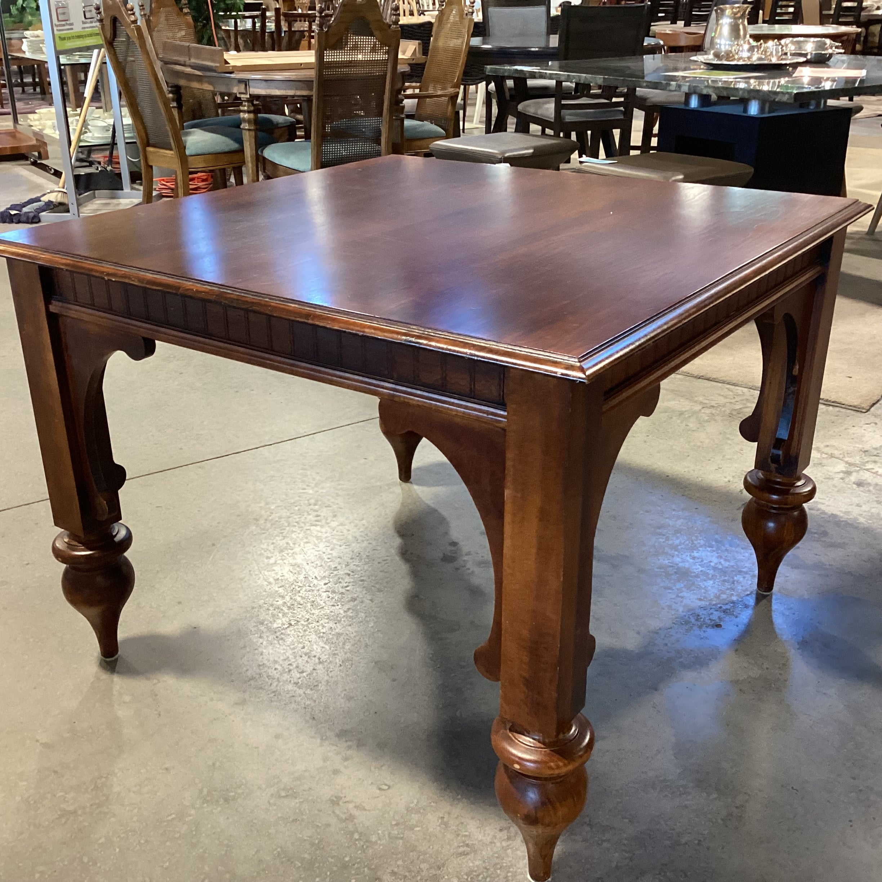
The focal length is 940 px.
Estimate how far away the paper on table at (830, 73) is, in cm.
326.4
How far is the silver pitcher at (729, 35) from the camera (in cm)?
351.0
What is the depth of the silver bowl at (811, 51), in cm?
386.1
